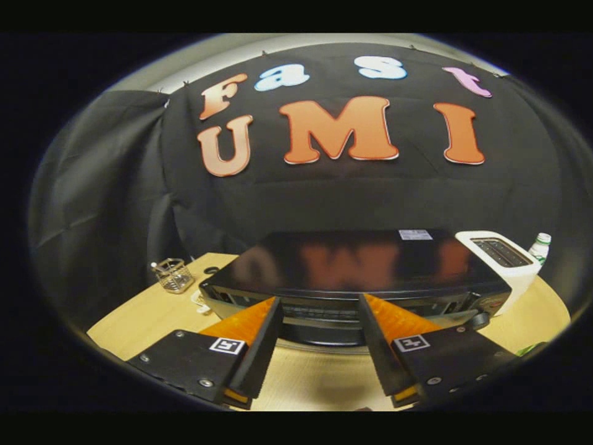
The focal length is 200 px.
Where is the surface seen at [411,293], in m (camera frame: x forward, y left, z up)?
(0.153, -0.103, -0.074)

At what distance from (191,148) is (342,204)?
81.6 cm

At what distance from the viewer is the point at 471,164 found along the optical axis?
485 mm

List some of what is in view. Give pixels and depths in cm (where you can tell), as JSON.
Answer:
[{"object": "small wire basket", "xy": [174, 275]}, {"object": "white slot toaster", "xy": [500, 256]}, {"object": "round knob", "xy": [479, 319]}, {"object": "wooden table", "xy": [148, 318]}, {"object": "black toaster oven", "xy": [352, 262], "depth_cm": 23.6}, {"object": "plastic bottle", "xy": [540, 246]}]

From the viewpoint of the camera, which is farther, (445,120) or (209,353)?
(445,120)

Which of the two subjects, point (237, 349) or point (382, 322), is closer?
point (237, 349)

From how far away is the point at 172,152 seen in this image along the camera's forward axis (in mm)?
906

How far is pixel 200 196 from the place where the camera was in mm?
960

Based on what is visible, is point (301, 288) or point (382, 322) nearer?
point (382, 322)

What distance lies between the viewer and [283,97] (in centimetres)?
64.9

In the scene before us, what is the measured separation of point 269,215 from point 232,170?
286 millimetres

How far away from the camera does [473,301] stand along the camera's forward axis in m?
0.119

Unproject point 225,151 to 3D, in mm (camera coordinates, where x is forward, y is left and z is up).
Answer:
(822, 328, 367)

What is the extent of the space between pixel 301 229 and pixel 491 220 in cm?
78.4

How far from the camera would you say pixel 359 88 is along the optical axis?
0.544 meters

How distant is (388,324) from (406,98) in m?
0.772

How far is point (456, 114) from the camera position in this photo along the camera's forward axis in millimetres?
446

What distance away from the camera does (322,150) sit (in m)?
0.673
